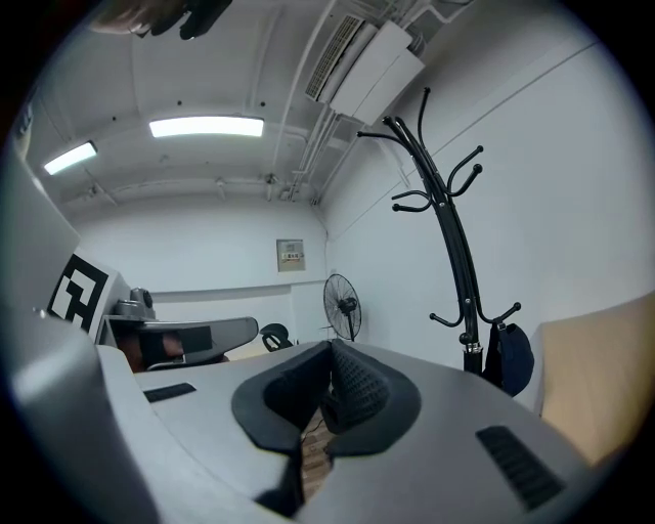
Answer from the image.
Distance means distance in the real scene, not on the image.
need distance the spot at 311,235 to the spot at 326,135 ~1.66 m
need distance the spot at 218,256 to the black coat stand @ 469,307 ~2.76 m
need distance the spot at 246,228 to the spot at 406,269 ~2.43 m
